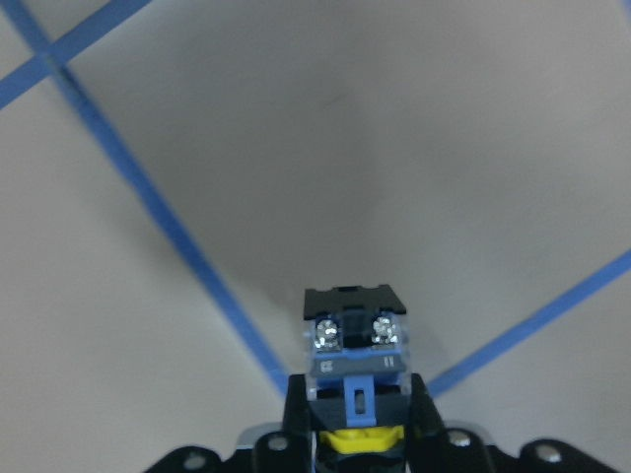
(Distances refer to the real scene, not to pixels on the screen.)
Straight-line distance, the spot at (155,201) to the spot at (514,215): 19.7 cm.
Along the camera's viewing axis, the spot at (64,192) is 23.5 cm out.
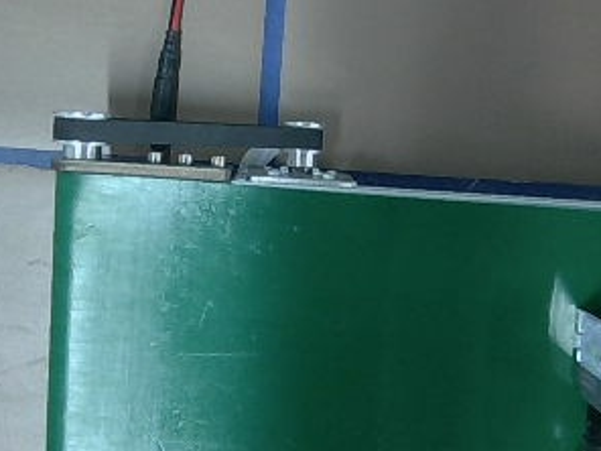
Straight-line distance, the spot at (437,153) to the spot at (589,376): 13.6 cm.
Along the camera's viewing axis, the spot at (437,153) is 48.6 cm out.
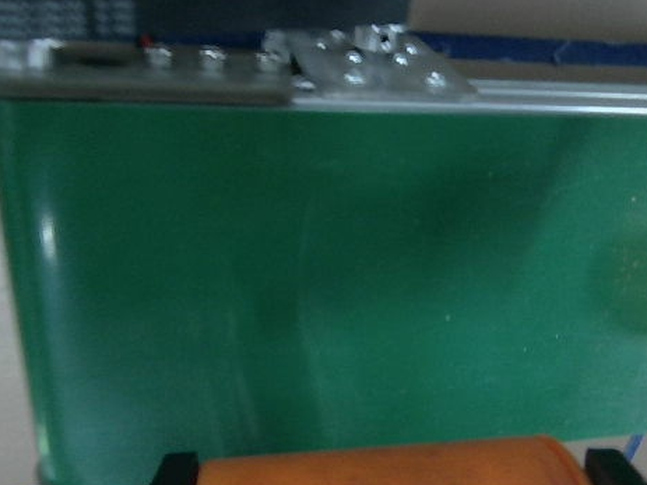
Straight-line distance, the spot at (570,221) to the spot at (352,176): 7.8 cm.
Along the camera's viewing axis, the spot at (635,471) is 13.0 cm out.
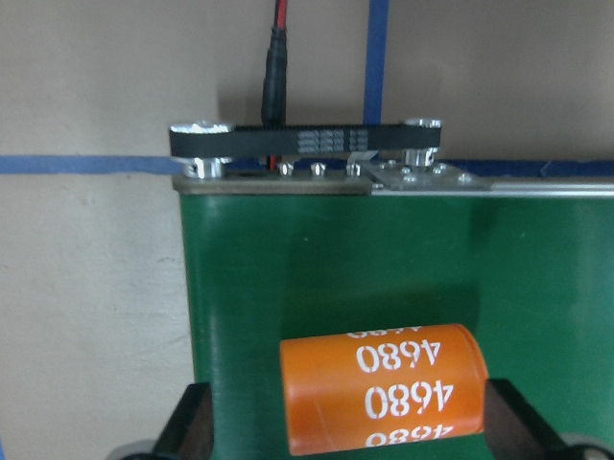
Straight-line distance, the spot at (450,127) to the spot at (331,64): 7.6 cm.
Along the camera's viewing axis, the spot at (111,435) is 29.8 cm out.
